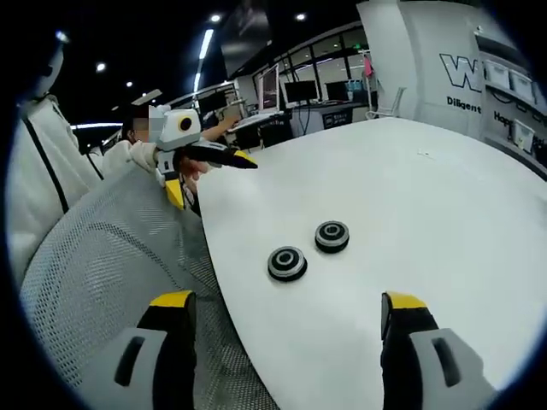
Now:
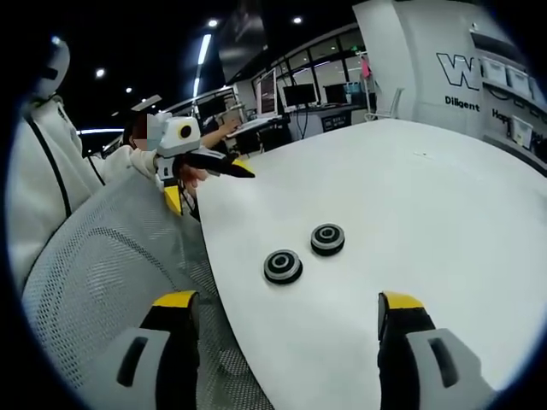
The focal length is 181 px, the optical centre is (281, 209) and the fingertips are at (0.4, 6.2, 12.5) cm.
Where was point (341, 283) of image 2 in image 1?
[346, 281]
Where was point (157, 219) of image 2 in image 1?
[157, 214]
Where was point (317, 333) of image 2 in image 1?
[322, 332]
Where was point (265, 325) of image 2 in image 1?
[269, 323]
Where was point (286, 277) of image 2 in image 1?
[290, 275]
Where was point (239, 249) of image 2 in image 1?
[241, 245]
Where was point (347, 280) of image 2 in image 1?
[351, 278]
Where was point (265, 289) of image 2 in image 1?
[268, 287]
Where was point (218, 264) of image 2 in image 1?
[219, 260]
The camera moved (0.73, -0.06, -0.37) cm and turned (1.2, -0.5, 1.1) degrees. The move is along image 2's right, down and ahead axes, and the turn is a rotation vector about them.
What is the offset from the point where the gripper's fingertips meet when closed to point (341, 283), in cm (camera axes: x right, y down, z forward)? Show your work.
In image 1: (346, 281)
Lens distortion: small
Without the rotation = (346, 281) rotated by (-1.2, 0.5, -1.1) degrees = (350, 284)
Shift in x = 350 - 341 = 9 px, too small to triangulate
Depth by eye ≈ 17.7 cm
Right of the camera ≈ 6.5 cm
Down from the camera ≈ 7.9 cm
From the fingertips = (right, down, depth) - fingertips = (6.5, 7.9, 17.7) - (0.4, 6.2, 12.5) = (6.1, 1.7, 5.2) cm
Is that point where the fingertips would close? no
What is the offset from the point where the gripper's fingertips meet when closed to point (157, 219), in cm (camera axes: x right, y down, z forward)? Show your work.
In image 1: (157, 214)
Lens distortion: too large to triangulate
Depth by eye ≈ 25.3 cm
Right of the camera ≈ -20.8 cm
Down from the camera ≈ 1.7 cm
From the fingertips = (right, down, depth) - fingertips = (-20.8, 1.7, 25.3) - (0.4, 6.2, 12.5) = (-21.2, -4.5, 12.8) cm
Is that point where the fingertips would close? no
